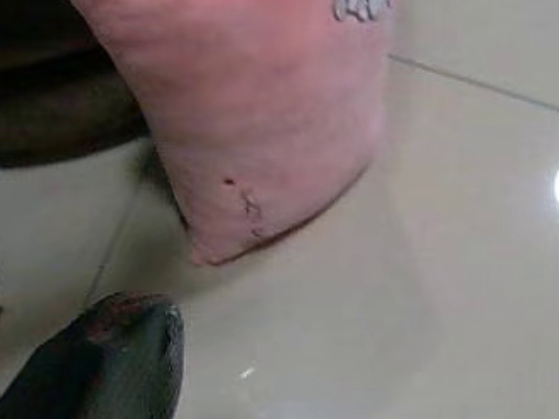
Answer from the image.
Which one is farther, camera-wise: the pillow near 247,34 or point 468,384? Looks like point 468,384.
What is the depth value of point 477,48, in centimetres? I'd say 83.2 cm.
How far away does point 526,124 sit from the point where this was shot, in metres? Roughly 0.792 m.
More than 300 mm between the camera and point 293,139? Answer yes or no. yes
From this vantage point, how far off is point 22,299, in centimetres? Maybe 71.4 cm.
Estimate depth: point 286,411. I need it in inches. Somewhere near 25.8 in.
